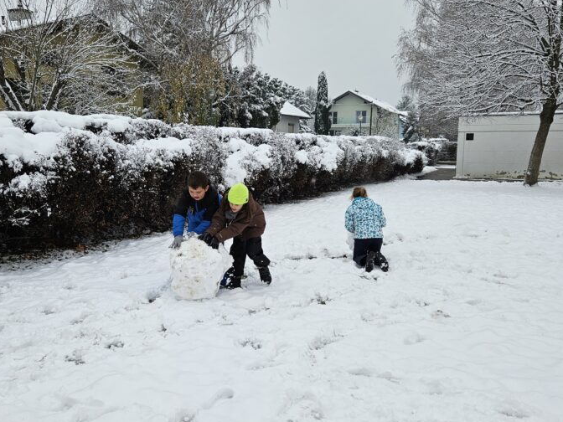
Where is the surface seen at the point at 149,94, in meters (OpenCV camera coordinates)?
(-6.25, -5.53, 20.09)

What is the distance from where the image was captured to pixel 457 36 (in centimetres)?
1541

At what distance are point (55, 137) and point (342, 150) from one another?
10.2 metres

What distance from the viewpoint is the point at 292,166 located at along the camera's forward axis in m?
11.2

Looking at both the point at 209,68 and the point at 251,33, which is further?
the point at 251,33

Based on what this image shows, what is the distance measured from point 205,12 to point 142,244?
653 inches

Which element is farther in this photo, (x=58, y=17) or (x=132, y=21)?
(x=132, y=21)

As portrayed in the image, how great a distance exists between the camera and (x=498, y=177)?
728 inches

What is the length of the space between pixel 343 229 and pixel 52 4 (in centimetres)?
906

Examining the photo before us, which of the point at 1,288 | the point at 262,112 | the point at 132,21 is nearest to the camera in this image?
the point at 1,288

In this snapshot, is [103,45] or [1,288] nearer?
[1,288]

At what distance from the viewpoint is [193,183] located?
170 inches

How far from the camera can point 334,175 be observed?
1373 cm

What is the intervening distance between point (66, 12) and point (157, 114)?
716 cm

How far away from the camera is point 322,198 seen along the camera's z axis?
41.1 ft

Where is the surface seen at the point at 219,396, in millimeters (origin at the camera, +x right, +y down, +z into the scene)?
(-386, 1140, 2658)

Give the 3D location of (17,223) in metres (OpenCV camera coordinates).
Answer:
(-3.28, 0.16, 5.23)

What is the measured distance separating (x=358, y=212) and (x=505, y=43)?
1188 cm

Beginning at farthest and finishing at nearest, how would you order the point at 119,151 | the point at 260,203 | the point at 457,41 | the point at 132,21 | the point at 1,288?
1. the point at 132,21
2. the point at 457,41
3. the point at 260,203
4. the point at 119,151
5. the point at 1,288

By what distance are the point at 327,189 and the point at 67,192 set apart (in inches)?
363

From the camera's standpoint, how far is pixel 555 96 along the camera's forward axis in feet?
45.6

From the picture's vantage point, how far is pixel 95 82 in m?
12.9

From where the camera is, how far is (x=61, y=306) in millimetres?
3993
